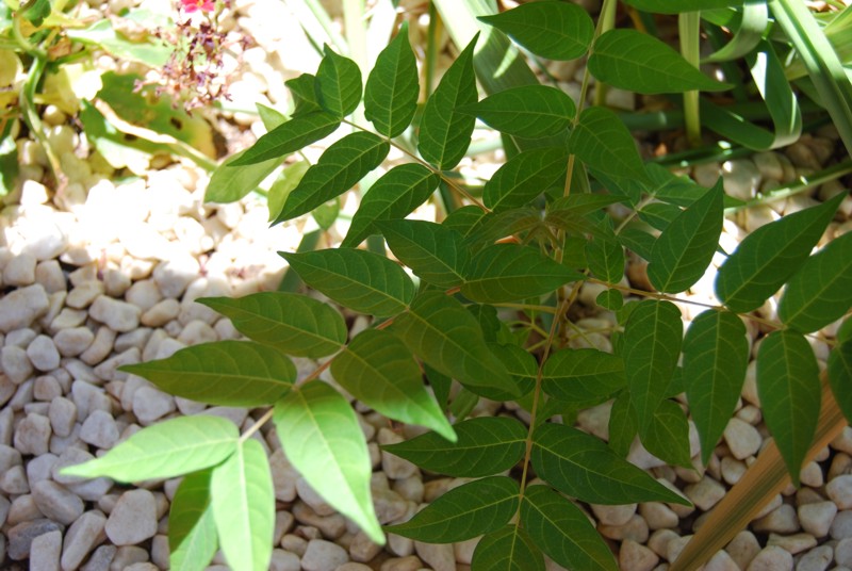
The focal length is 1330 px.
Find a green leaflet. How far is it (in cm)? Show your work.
Location: (164, 451)
Opposite edges: (64, 474), (236, 431)
Span in pixels = √((236 - 64)² + (474 - 431)²) = 177 px
Physical span ≈ 8.0 cm
Depth = focal length · physical span / span in pixels = 1330 · 8.0 / 177 = 60.1 cm
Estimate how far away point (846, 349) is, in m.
0.642
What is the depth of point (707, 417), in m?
0.630
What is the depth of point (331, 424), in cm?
59.7
